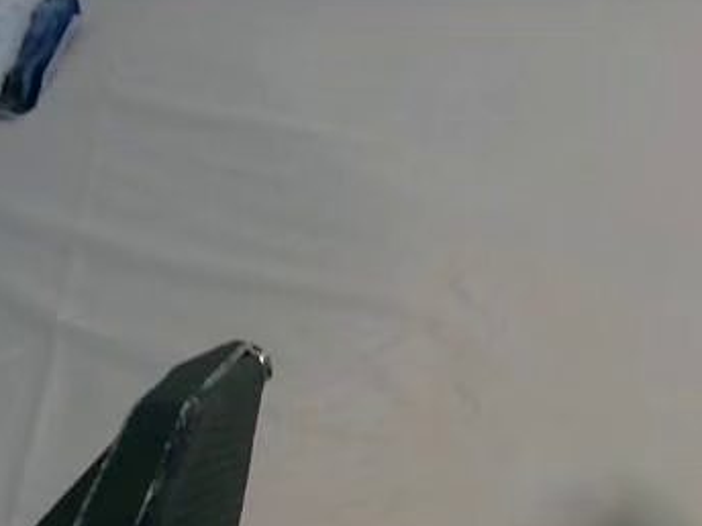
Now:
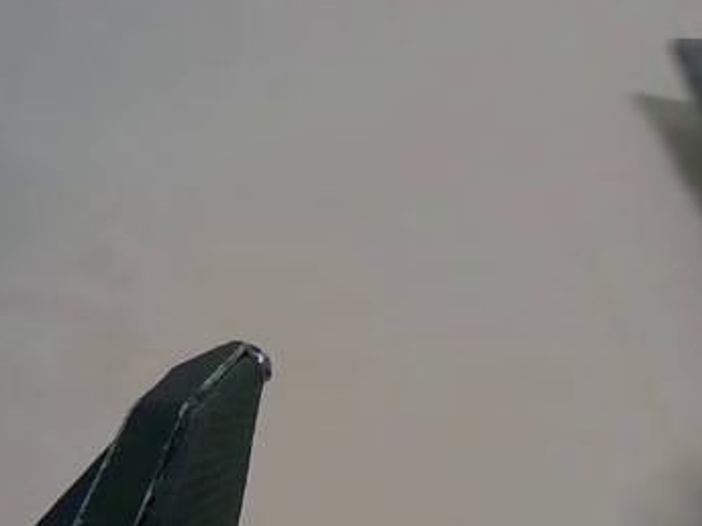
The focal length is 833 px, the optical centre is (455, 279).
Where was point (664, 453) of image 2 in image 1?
out of view
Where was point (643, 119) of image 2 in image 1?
out of view
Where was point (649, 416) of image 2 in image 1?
out of view
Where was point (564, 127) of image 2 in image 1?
out of view
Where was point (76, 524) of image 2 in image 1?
on the gripper
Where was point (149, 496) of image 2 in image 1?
on the gripper
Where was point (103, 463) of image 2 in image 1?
on the gripper
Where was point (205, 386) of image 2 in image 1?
on the gripper
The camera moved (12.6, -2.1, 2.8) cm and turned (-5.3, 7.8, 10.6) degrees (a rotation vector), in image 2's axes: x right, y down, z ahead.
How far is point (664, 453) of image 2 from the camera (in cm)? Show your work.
Same point in image 1: out of view, so can't triangulate
Estimated depth ≈ 38.9 cm
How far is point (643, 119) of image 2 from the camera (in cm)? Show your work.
Same point in image 1: out of view, so can't triangulate
Estimated depth ≈ 56.3 cm
